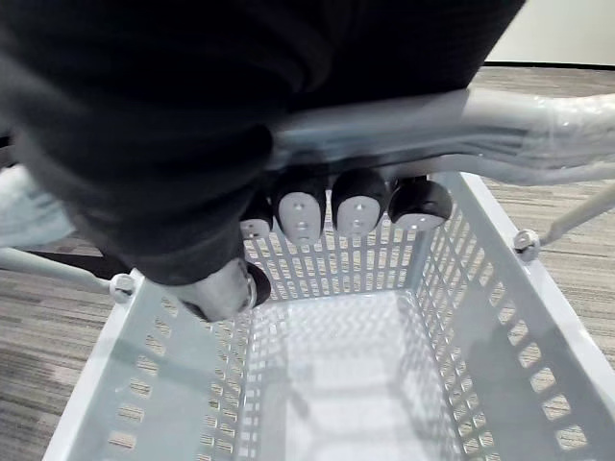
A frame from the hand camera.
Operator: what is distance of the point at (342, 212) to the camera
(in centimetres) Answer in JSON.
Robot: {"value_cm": 8.5}
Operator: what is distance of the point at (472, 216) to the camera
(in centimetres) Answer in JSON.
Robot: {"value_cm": 20.8}
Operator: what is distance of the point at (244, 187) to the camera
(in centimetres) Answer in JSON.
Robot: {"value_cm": 6.6}
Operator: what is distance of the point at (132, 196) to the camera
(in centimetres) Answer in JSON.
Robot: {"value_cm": 5.4}
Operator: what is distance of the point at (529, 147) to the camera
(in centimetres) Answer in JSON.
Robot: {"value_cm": 6.7}
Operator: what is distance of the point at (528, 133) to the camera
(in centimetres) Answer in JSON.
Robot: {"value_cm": 6.5}
